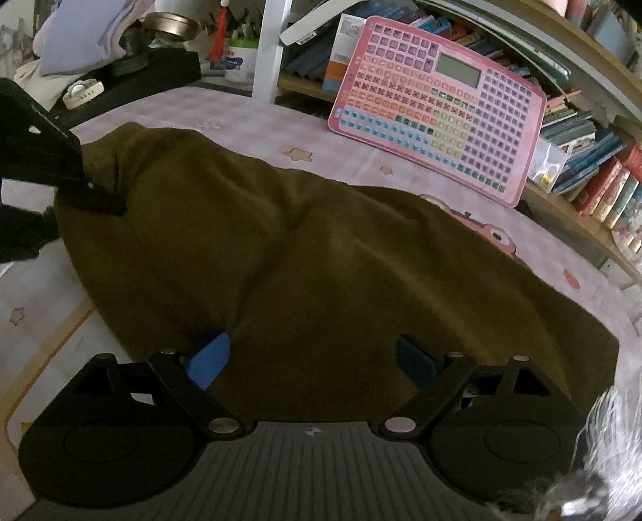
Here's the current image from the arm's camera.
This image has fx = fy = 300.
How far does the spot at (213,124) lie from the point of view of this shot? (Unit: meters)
Estimated at 0.363 m.
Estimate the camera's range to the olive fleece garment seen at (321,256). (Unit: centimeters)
About 17.3 cm from the camera.
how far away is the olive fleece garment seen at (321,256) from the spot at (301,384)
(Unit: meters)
approx 0.073 m
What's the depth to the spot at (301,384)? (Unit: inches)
5.5 in from the camera.
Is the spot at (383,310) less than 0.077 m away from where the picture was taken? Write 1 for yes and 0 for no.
0
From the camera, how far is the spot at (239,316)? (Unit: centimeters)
The spot at (239,316) sits about 15.2 cm away.
